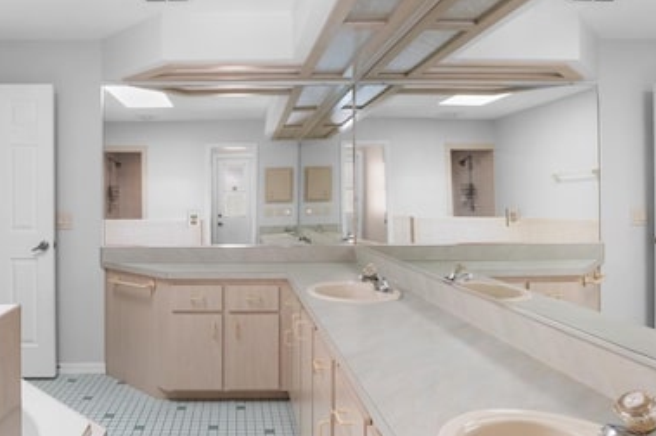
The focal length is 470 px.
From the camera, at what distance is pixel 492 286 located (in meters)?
1.78

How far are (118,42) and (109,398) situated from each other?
241 cm

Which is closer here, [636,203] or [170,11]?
[636,203]

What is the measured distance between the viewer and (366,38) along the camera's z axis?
2.32 metres

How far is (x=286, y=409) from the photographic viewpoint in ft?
9.51

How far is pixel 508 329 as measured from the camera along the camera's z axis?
1.57 metres

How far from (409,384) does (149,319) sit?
223 cm

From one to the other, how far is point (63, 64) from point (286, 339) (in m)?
2.48

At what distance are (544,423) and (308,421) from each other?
1.28m

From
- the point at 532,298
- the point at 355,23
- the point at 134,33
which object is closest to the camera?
the point at 532,298

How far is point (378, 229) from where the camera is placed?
2.85 meters

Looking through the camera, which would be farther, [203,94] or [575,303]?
[203,94]

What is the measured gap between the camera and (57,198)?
3094 mm

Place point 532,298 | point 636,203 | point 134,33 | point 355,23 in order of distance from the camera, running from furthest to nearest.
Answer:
point 134,33
point 355,23
point 532,298
point 636,203

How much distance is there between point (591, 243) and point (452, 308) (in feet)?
2.28

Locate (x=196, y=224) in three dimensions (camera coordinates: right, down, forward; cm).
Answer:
(-98, 4, 331)

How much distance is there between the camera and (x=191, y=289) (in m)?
2.84

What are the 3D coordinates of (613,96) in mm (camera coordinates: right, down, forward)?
(664, -297, 1252)

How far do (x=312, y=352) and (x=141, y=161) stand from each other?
2.05 metres

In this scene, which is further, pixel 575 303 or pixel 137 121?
pixel 137 121

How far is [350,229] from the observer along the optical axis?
3.24 m

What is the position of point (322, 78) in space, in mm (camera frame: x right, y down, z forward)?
(-58, -918, 3073)

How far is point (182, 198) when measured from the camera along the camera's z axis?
3278 millimetres
